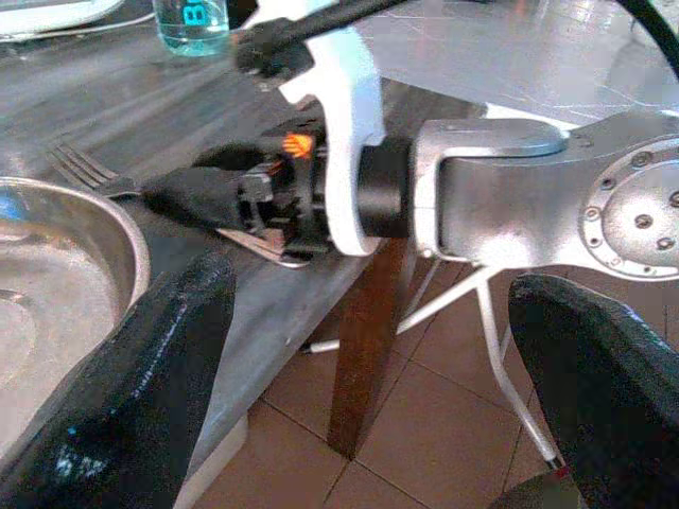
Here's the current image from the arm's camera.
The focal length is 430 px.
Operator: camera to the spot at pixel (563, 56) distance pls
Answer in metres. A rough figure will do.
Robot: Around 0.48 metres
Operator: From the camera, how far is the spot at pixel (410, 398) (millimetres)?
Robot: Around 915 millimetres
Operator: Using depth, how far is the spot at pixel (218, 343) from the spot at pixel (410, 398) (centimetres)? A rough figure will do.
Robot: Around 89 centimetres
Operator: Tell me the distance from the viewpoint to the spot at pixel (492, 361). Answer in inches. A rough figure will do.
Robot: Around 33 inches
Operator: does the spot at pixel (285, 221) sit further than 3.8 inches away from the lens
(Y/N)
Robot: Y
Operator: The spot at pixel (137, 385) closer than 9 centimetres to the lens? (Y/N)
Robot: Y
